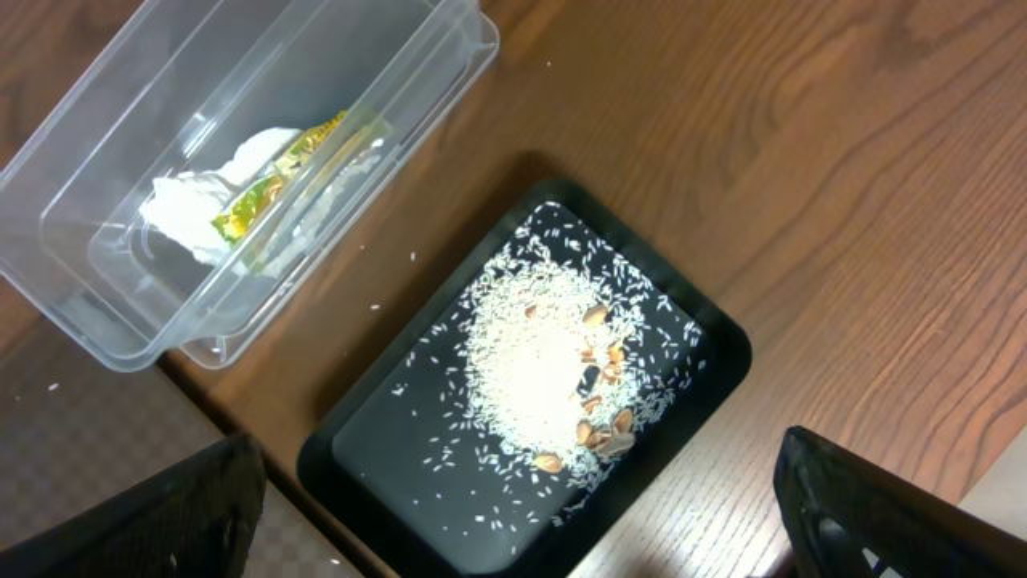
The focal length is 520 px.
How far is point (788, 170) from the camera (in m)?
0.375
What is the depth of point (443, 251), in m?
0.381
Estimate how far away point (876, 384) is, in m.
0.371
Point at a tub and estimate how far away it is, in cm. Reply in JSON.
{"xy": [97, 211], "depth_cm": 34.7}
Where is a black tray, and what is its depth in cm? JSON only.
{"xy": [387, 468], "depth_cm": 37.9}
